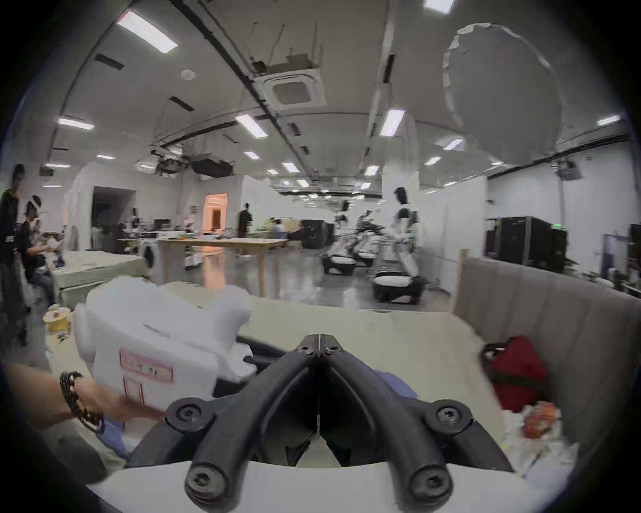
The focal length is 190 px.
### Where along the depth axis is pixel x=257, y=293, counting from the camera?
2676 mm from the camera.

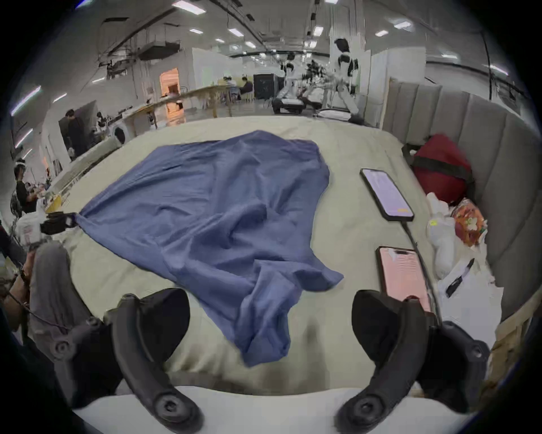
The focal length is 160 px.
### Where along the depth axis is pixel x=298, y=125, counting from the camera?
669 mm from the camera.

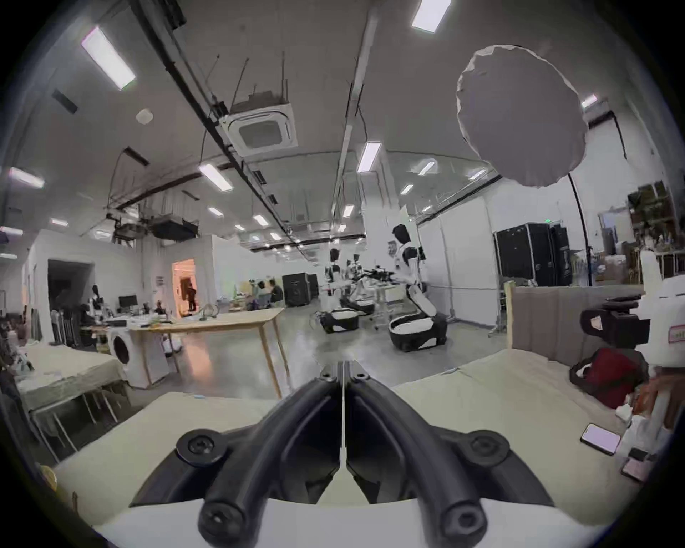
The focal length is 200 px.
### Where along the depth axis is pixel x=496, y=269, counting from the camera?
2089 mm from the camera.

